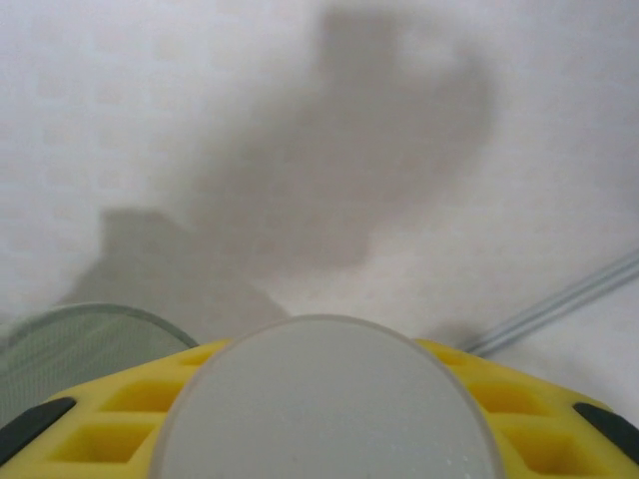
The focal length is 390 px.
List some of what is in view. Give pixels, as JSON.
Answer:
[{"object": "clear bottle", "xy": [325, 398]}]

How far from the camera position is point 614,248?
2.314 feet

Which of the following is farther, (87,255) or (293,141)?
(87,255)

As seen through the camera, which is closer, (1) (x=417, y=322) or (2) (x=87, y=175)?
(2) (x=87, y=175)

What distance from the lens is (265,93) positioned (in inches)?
15.59

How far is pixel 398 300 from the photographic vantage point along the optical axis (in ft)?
2.165

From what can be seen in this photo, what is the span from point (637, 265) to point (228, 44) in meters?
0.819

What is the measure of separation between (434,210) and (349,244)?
0.127m

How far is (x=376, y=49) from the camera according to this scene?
391mm

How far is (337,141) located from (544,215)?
372 mm

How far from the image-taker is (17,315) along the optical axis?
0.511 m

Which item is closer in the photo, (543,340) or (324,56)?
(324,56)

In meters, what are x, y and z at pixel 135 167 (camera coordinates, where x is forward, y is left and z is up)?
(0.416, 0.196, 0.076)

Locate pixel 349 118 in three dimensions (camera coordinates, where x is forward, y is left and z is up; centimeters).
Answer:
(43.1, -3.5, 13.2)

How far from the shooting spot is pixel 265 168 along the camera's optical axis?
44.9 cm

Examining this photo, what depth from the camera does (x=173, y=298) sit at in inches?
21.55

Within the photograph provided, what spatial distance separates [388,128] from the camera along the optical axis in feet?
1.473

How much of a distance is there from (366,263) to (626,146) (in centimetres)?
40.2
